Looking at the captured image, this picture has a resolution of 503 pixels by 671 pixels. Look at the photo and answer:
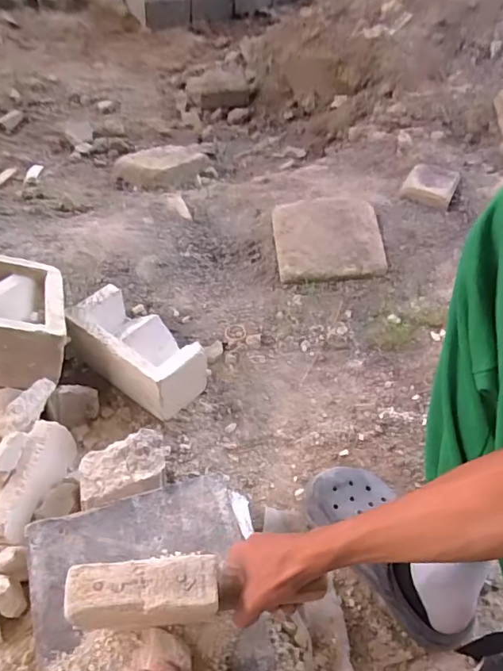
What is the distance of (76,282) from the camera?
37.79 inches

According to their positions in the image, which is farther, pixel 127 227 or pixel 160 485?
pixel 127 227

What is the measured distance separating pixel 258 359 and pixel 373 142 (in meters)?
0.784

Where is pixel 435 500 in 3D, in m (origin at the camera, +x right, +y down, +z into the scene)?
(0.152, 0.139, 0.377)

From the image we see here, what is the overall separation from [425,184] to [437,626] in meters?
0.872

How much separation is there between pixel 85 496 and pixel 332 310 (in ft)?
1.742

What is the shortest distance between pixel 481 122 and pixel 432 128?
12.6cm

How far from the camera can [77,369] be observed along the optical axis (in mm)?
832

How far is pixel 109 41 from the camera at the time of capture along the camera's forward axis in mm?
2108

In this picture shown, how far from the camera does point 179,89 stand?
1.912 meters

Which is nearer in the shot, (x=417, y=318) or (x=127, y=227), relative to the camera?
(x=417, y=318)

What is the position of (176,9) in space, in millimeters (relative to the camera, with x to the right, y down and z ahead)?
(-253, -1122, 2169)

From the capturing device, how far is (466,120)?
4.703ft

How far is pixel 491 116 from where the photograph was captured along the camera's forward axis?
1395mm

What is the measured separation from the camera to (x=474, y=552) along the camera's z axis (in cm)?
35.8

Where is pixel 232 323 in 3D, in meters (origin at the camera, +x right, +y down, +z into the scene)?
(-0.027, 0.001, 0.901)

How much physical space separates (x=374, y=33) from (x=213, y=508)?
1.452 metres

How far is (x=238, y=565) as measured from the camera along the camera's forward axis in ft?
1.573

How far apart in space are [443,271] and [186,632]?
77.6cm

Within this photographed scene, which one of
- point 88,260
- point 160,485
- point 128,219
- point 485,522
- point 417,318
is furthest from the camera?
point 128,219

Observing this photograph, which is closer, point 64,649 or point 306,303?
point 64,649

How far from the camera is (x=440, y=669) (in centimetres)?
51.4

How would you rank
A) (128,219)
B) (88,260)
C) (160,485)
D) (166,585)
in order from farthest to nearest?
1. (128,219)
2. (88,260)
3. (160,485)
4. (166,585)
